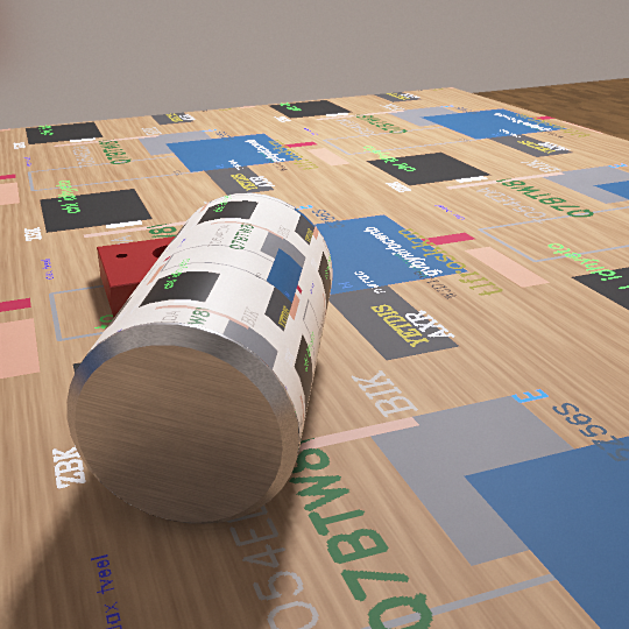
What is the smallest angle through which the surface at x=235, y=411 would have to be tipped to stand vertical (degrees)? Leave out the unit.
0

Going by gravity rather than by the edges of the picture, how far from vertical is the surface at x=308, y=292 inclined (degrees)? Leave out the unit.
28

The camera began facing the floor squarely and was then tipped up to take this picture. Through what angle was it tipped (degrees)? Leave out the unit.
64

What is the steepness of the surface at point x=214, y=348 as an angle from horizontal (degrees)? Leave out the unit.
51

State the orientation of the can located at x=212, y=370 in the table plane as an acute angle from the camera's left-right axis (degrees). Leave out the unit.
84

